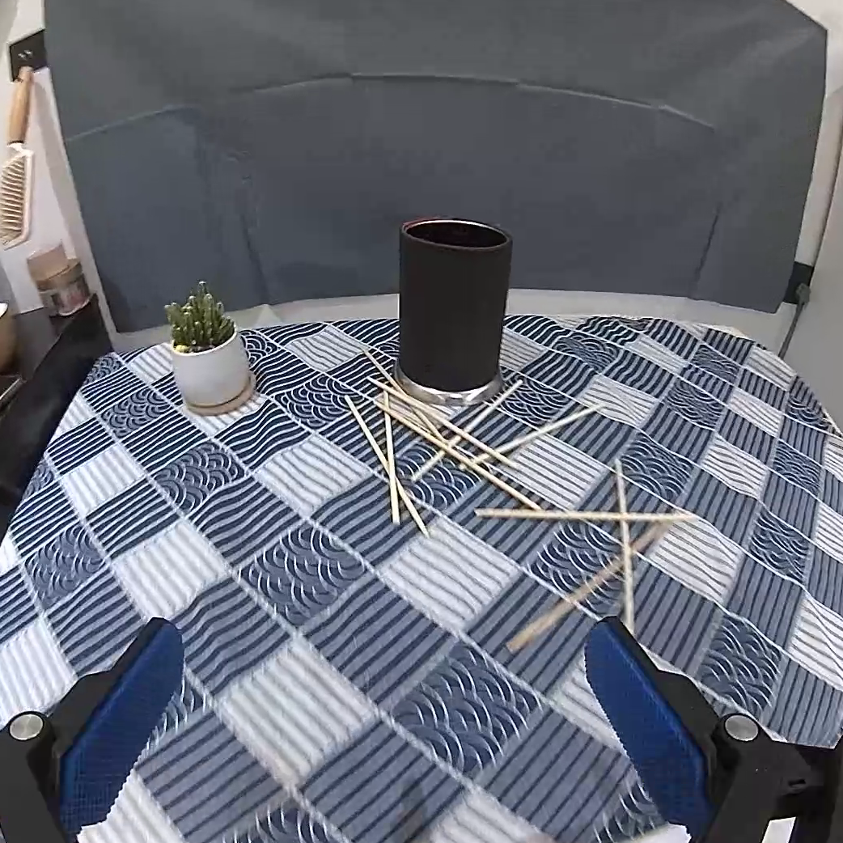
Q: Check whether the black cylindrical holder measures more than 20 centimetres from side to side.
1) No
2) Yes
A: 1
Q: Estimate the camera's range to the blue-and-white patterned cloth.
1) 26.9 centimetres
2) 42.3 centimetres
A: 1
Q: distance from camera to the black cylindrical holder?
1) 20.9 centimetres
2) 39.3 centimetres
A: 2
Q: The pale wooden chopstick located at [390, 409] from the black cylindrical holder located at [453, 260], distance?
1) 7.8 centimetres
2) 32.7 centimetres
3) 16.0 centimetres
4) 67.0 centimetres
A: 3
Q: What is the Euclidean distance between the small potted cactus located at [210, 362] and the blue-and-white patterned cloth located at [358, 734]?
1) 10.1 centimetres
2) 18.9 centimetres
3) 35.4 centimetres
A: 3
